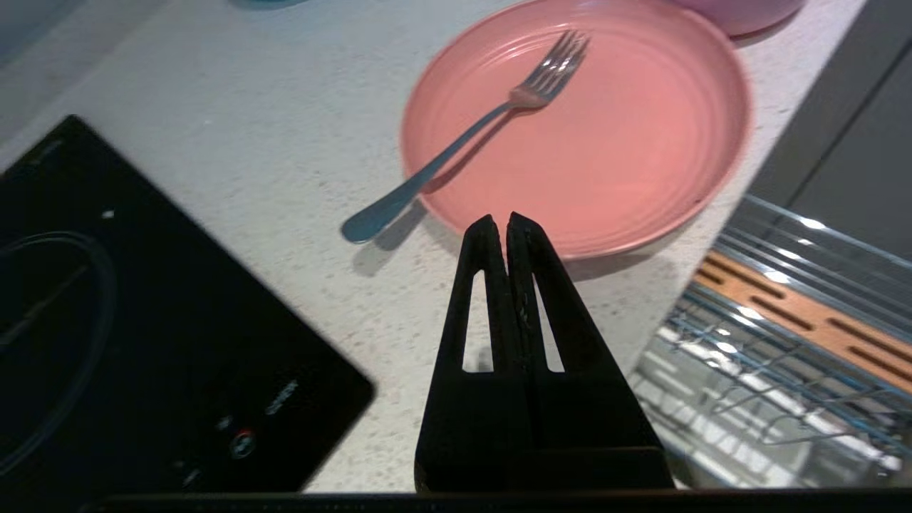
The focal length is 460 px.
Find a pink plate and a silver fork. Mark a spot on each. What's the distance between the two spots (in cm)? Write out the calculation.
Pink plate: pixel (609, 164), depth ≈ 27.1 cm
Silver fork: pixel (539, 87), depth ≈ 29.9 cm
Gap in the image plane ≈ 6.7 cm
Depth gap = 29.9 − 27.1 = 2.8 cm
Distance = √(gap in the image plane² + depth gap²) = √(6.7² + 2.8²) = 7.3 cm
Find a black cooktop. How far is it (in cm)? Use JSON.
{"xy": [179, 392], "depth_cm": 27.1}
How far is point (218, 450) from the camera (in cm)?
25.1
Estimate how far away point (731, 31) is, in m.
0.30
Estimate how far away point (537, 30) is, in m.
0.32
